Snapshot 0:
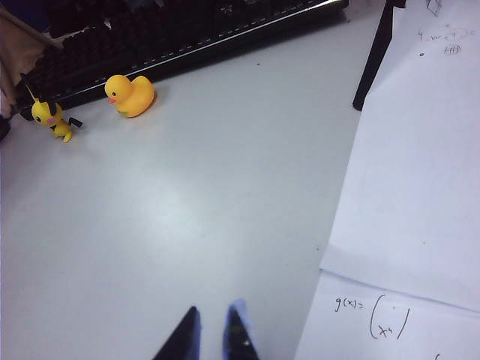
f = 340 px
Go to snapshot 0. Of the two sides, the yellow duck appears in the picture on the left.
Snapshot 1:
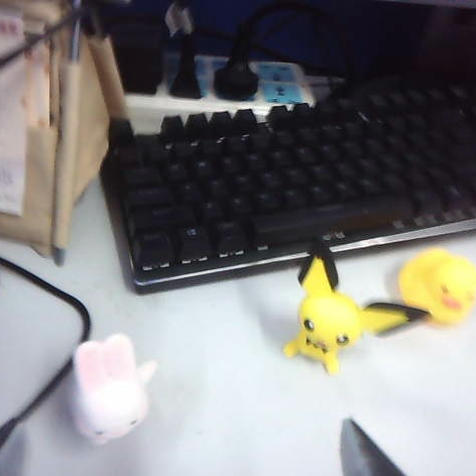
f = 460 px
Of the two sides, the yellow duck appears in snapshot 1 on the right.
